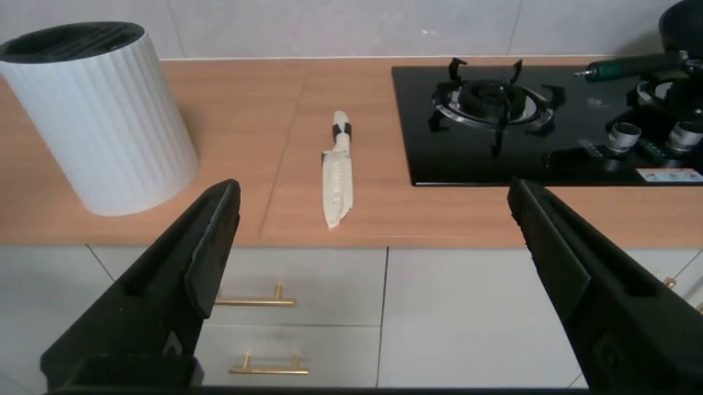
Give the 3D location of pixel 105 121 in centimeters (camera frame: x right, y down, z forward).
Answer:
(-25.7, -8.2, 37.6)

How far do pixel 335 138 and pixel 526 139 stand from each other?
0.30 meters

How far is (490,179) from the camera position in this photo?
0.49 m

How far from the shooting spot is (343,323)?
625mm

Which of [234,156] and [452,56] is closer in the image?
[234,156]

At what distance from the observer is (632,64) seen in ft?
1.84

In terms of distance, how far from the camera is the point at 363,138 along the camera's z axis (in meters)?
0.57

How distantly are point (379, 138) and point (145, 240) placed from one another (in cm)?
35.8

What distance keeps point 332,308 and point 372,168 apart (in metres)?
0.24

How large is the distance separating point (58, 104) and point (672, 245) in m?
0.70

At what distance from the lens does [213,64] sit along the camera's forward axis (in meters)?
0.84

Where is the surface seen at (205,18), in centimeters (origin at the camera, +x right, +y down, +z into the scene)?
(-32.6, -41.4, 81.0)

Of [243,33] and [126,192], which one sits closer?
[126,192]

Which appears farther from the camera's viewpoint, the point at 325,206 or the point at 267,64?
the point at 267,64

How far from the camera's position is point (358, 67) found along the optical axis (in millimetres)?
789

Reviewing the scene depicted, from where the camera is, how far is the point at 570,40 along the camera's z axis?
0.83 meters

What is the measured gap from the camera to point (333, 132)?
568mm

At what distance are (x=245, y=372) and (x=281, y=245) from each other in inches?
16.38

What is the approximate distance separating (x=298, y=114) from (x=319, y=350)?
0.46 meters

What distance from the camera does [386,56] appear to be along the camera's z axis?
2.767ft

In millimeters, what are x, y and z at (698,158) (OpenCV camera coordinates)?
(527, -61, 534)
